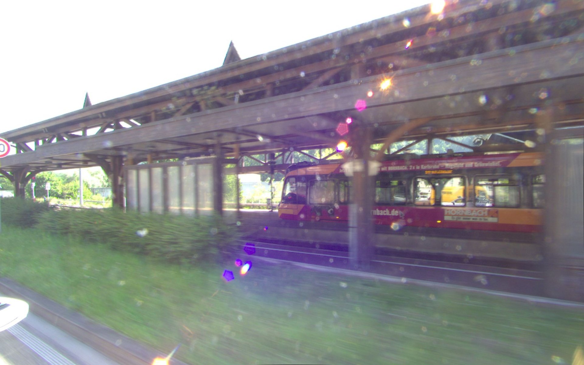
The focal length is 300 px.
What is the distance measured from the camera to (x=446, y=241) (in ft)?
33.7

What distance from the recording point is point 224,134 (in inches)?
292

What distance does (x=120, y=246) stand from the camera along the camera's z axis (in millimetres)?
6830

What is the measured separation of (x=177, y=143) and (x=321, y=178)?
8.74 metres

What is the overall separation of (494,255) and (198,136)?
9677mm

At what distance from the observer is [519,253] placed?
9263 mm

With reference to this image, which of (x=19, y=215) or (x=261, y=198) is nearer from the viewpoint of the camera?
(x=19, y=215)

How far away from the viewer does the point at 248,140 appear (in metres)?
8.73

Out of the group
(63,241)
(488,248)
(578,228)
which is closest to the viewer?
(578,228)

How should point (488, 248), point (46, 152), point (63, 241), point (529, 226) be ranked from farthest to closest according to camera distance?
point (529, 226), point (46, 152), point (488, 248), point (63, 241)

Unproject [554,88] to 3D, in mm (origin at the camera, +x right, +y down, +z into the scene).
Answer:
(3538, -1290, 4037)

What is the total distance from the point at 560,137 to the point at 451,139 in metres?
15.2

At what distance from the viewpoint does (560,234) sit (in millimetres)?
3900

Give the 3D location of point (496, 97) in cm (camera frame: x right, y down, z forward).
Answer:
(309, -132, 451)

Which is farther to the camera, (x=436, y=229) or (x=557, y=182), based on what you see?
(x=436, y=229)

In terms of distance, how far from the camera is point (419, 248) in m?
10.7

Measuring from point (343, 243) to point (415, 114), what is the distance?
7.30 meters

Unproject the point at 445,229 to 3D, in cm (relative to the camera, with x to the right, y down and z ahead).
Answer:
(609, 159, 1192)

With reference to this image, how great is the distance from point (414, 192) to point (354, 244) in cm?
381

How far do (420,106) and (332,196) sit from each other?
10582mm

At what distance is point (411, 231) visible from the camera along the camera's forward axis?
38.4 ft

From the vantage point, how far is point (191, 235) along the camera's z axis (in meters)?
5.44

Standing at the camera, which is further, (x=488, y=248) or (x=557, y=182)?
(x=488, y=248)
